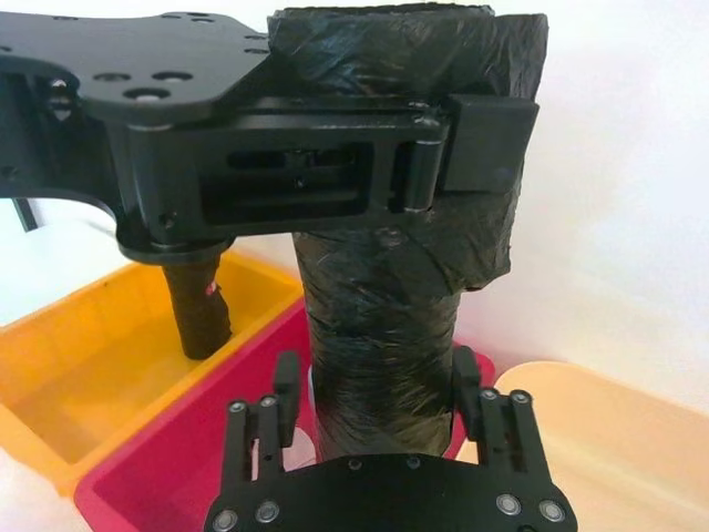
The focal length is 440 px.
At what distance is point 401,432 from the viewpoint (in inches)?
6.09

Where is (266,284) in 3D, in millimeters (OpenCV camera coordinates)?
(-88, 19, 438)

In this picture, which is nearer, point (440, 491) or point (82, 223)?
point (440, 491)

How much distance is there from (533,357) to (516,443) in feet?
0.791

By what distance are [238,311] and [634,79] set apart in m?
0.393

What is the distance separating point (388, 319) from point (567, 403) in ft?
0.950

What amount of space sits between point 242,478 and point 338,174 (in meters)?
0.091

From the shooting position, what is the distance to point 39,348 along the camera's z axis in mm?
379

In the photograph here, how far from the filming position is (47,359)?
0.387 metres

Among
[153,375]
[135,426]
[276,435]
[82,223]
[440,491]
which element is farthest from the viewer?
[82,223]

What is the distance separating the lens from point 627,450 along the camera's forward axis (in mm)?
331

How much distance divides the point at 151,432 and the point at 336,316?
223mm

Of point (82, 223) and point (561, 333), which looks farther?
point (82, 223)

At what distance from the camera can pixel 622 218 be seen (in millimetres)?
274

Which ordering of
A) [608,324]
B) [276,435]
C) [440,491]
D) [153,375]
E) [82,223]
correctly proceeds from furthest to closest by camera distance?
[82,223] > [153,375] > [608,324] > [276,435] > [440,491]

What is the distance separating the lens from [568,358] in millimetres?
336

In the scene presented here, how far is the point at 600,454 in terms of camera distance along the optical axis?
1.121 ft

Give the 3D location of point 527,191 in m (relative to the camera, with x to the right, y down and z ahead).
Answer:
(0.118, -0.050, 0.297)

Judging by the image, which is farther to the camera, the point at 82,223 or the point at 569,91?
the point at 82,223

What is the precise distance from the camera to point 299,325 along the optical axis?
0.393 meters

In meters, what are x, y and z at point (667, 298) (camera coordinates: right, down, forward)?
(0.203, 0.022, 0.281)

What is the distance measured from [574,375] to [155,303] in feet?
1.335

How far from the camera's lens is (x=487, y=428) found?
0.448ft
